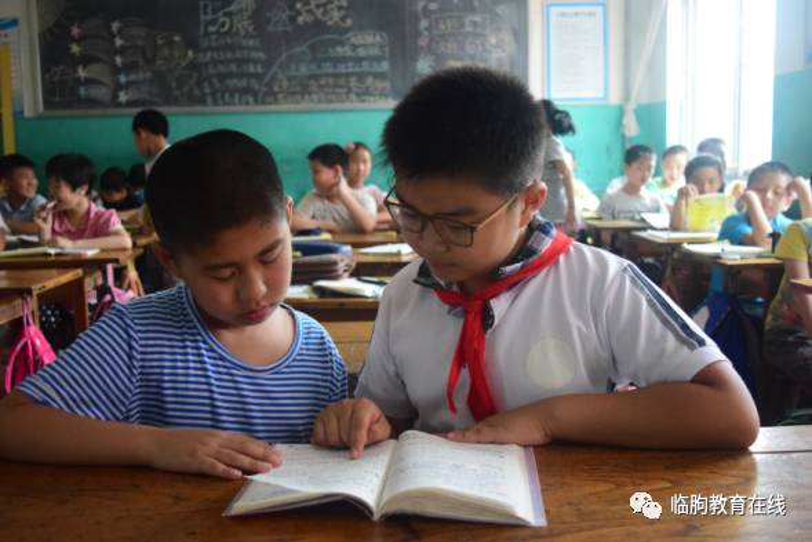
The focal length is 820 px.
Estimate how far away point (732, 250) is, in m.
3.451
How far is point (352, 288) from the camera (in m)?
2.443
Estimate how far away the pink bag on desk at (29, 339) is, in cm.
263.1
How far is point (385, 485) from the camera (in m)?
0.782
